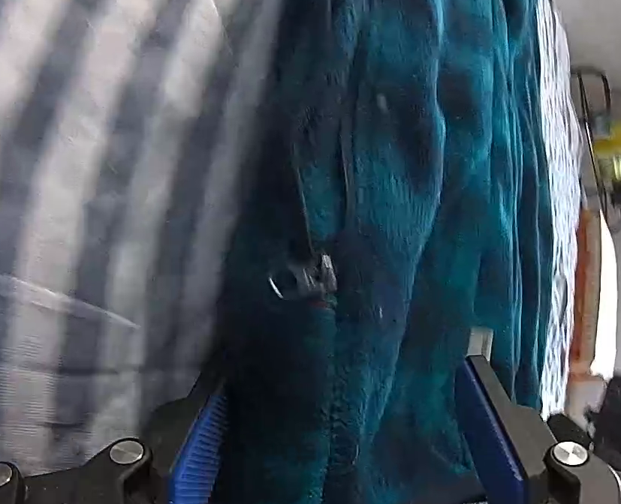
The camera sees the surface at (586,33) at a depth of 78 in.
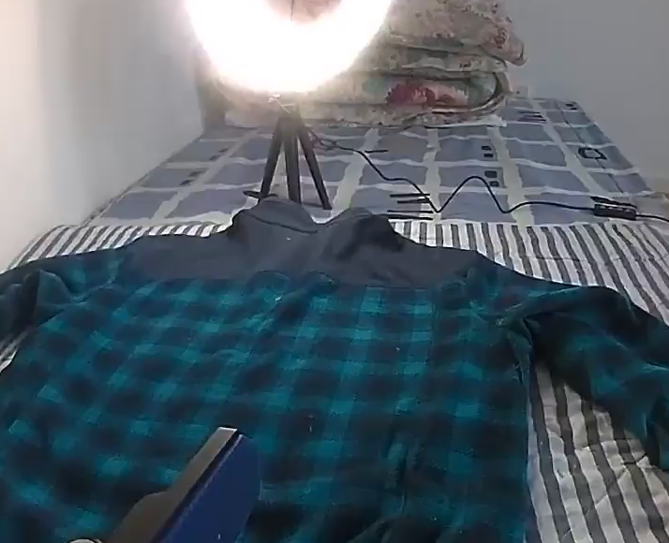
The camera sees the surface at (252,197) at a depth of 36 in.
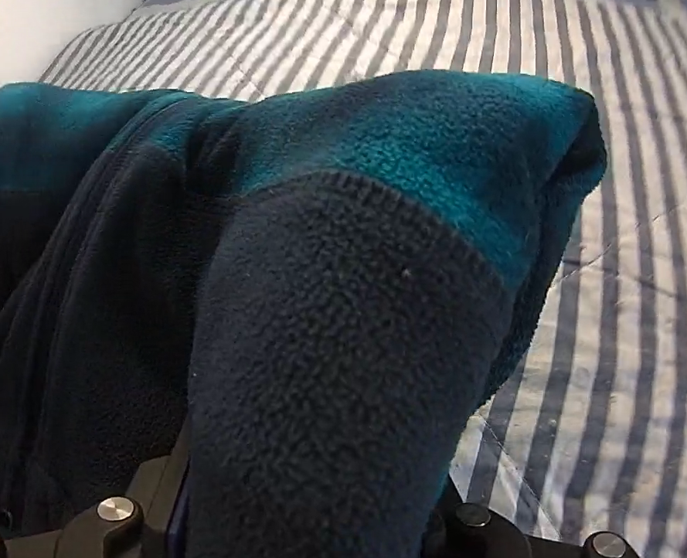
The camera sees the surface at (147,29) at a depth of 21 in.
